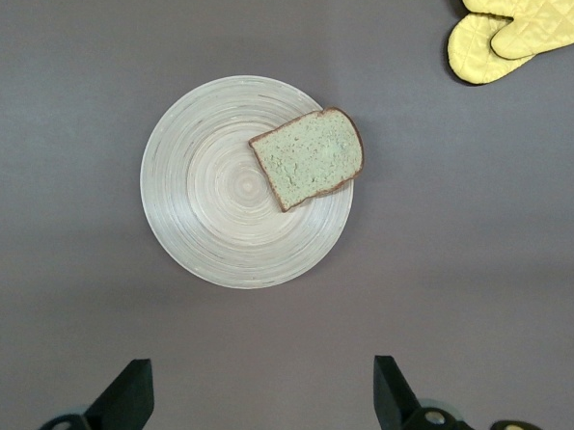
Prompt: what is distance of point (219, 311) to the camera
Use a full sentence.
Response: The camera is separated from point (219, 311) by 59.7 cm.

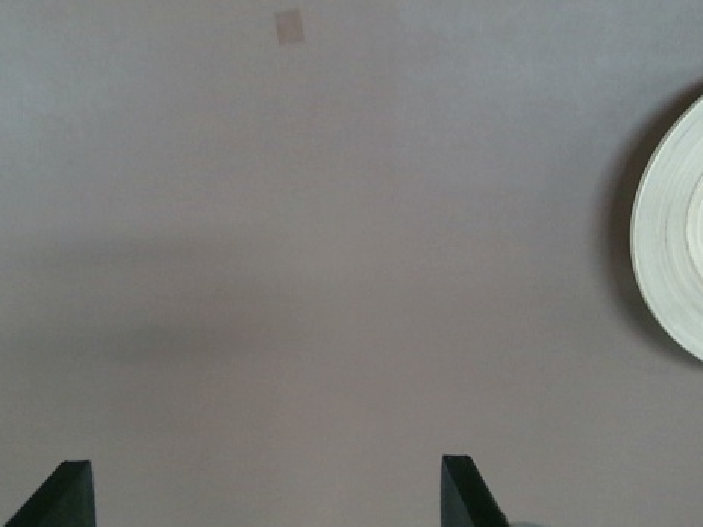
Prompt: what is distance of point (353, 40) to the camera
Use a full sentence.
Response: The camera is separated from point (353, 40) by 53.7 cm.

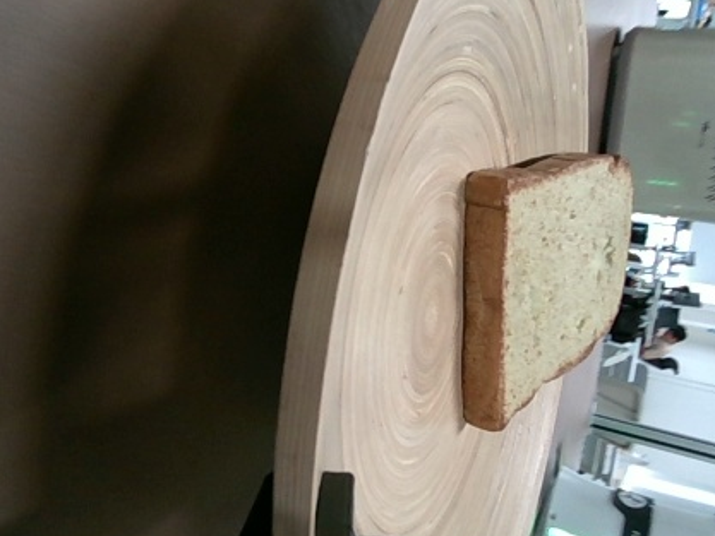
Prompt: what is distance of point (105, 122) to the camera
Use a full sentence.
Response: The camera is separated from point (105, 122) by 13.8 cm.

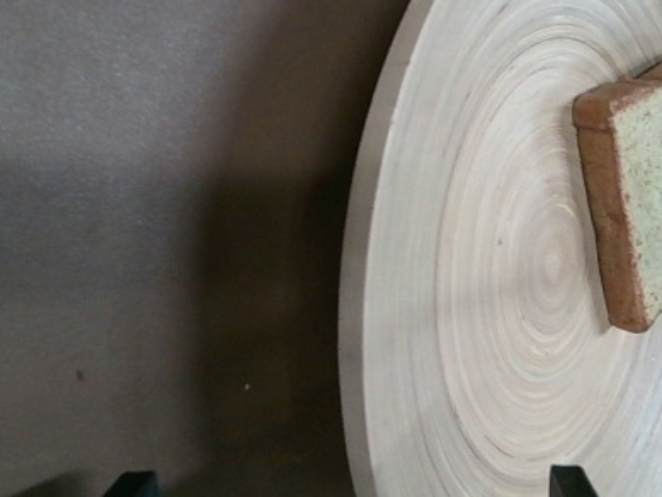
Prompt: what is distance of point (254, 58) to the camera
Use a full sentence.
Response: The camera is separated from point (254, 58) by 17.6 cm.

